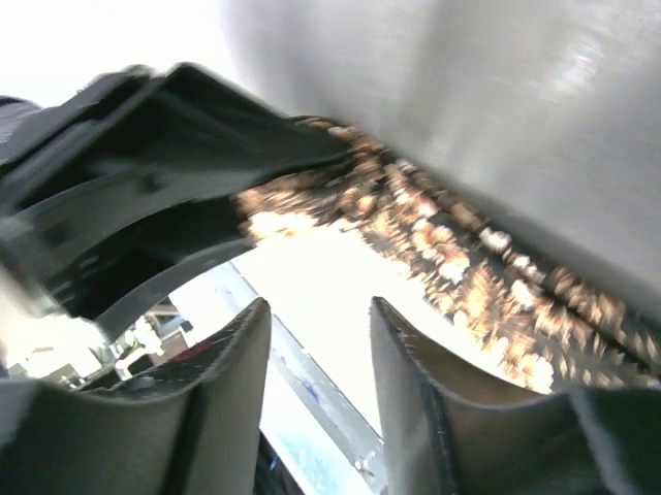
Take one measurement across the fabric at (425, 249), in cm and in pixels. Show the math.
True size ≈ 13.7 cm
Opposite edges: (288, 175), (654, 375)
Size in the image = √((654 − 288)² + (375 − 175)²) = 417 px
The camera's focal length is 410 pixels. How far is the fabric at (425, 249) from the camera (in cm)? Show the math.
Depth = focal length × true size / size in the image = 410 × 13.7 / 417 = 13.5 cm
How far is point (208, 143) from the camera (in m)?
0.15
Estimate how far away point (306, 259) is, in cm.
27.5
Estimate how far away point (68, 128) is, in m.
0.14
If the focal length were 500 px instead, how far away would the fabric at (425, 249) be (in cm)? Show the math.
Depth = focal length × true size / size in the image = 500 × 13.7 / 417 = 16.4 cm
